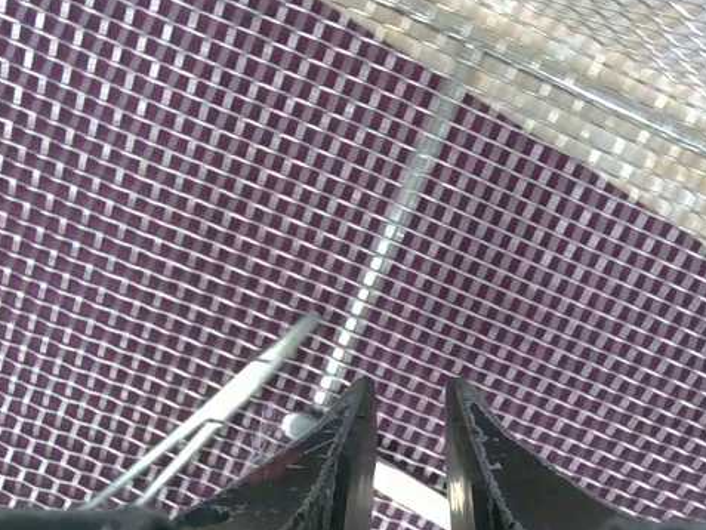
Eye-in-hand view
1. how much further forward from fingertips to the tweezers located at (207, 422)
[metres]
About 0.015 m.
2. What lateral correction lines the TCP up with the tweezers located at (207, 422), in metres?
Close to 0.062 m left.
